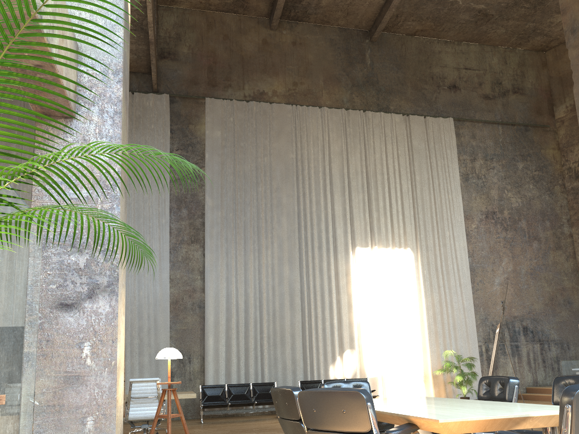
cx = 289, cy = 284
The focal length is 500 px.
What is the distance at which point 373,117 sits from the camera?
14923 millimetres

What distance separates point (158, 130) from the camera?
1338 centimetres

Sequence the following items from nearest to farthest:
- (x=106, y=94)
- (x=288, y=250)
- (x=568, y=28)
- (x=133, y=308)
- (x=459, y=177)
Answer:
(x=106, y=94)
(x=568, y=28)
(x=133, y=308)
(x=288, y=250)
(x=459, y=177)

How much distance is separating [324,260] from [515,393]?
9417 millimetres

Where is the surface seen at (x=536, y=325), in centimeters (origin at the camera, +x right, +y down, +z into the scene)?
(749, 124, 1505)

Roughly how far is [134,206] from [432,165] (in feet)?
28.7

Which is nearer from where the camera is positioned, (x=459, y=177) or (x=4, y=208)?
(x=459, y=177)

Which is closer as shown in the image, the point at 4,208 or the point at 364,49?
the point at 364,49

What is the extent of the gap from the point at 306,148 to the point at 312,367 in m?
6.20

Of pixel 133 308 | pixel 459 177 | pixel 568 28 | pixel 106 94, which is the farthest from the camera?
pixel 459 177

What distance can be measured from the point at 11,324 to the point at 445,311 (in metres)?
48.8

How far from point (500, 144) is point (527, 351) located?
6.62 metres

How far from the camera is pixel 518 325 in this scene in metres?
14.9

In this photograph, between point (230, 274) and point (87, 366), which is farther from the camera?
point (230, 274)

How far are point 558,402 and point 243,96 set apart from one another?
41.3ft

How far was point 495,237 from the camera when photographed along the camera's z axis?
15313 millimetres

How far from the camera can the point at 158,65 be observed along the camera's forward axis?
1389cm

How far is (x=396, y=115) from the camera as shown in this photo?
15120 mm

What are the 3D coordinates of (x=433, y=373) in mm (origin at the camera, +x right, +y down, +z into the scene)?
(4017, 2504, 13871)

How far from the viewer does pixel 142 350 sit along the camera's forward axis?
12.2m

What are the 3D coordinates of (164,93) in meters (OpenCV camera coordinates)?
(-3.44, -5.24, 13.65)

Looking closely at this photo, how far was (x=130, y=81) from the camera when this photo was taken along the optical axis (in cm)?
1362

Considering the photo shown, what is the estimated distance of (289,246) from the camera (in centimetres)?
1359
